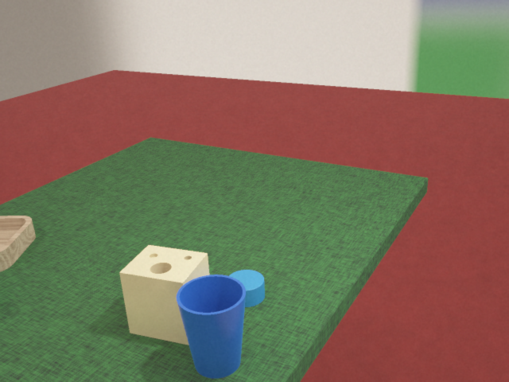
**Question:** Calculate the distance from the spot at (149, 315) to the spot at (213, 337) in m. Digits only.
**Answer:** 0.108

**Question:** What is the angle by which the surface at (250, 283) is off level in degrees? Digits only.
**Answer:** 0

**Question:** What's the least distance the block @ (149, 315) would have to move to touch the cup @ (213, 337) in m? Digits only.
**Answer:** 0.009

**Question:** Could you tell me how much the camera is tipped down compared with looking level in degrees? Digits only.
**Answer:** 23

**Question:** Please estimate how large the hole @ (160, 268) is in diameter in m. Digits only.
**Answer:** 0.023

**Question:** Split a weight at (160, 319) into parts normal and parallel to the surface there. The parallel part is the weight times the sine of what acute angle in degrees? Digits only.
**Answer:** 90

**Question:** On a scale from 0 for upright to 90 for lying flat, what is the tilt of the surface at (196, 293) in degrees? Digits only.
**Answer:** 7

